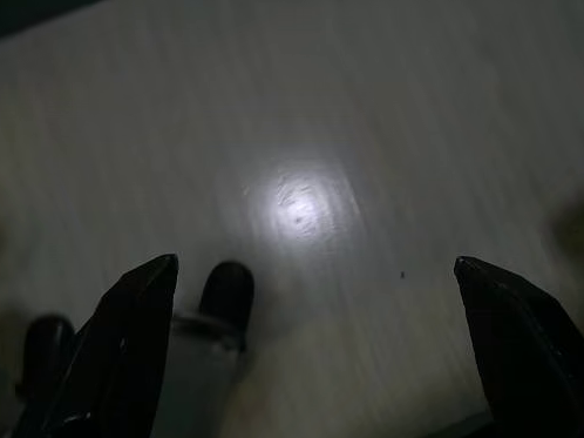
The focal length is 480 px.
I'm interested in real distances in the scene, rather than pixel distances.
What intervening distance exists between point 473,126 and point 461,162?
0.057 metres

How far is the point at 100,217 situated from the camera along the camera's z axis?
26.01 inches

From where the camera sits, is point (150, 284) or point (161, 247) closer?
point (150, 284)

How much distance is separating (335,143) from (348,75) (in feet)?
0.342

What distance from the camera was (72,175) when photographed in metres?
0.664

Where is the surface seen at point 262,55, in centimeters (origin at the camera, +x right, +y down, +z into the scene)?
(-4.5, -24.1, 68.9)

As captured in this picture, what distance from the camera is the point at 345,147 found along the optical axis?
0.683 m

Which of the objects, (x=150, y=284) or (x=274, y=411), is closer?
(x=150, y=284)

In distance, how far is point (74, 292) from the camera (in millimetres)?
651

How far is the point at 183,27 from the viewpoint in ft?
2.258

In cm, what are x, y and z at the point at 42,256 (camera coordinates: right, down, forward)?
(-35.1, 5.2, 65.3)

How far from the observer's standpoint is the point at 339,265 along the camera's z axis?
0.668 metres

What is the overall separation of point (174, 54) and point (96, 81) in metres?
0.120

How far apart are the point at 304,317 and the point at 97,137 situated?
1.282ft

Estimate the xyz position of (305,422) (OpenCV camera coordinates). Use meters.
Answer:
(0.018, 0.278, 0.654)

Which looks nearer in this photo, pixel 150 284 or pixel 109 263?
pixel 150 284

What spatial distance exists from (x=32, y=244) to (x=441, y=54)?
65.3 centimetres

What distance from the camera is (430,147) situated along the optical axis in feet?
2.250

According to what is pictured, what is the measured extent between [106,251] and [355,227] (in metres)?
0.354

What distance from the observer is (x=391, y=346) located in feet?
2.175

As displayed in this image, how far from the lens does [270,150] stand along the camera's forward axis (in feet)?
2.226
